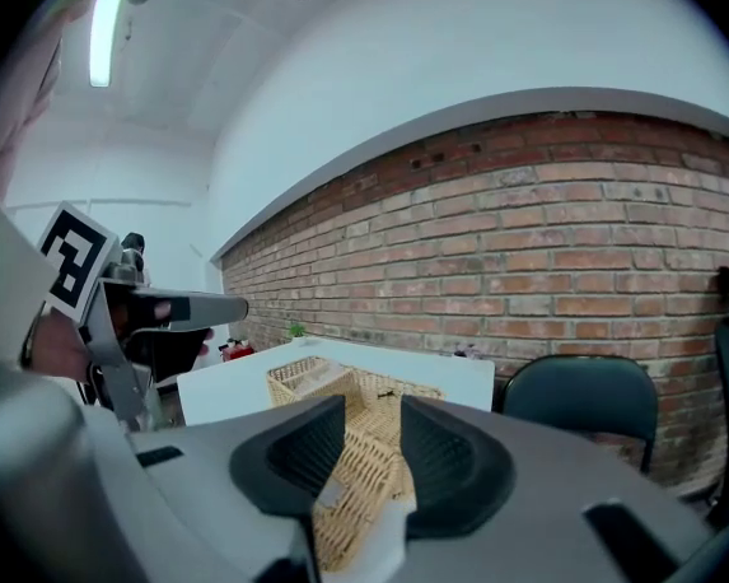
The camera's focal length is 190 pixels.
I'm trying to figure out how much farther back the point at (272,302) is than the point at (534,276). Any idea, in metres? Digits only.
Answer:
0.757
I'm trying to figure out how much farther back the point at (333,197) is than the point at (255,369). Any idea, in metres? Digits only.
Answer:
0.238
I'm trying to figure out how much farther back the point at (401,145) is than the point at (540,334). Any idea, in metres? Digits only.
Answer:
0.146
Along the viewing direction, how far away is the point at (375,295), in metres? Digits only.
Answer:
0.671
How far is the point at (255,369) to the point at (401,145), in metres? Digits only.
Answer:
0.833
how far the point at (534,276) from the point at (540,334)
Measure in metres. Digits only.
Answer:
0.147
Now find how far the point at (272,302) is from the point at (333,197). Measure in metres. Digits only.
Answer:
0.733
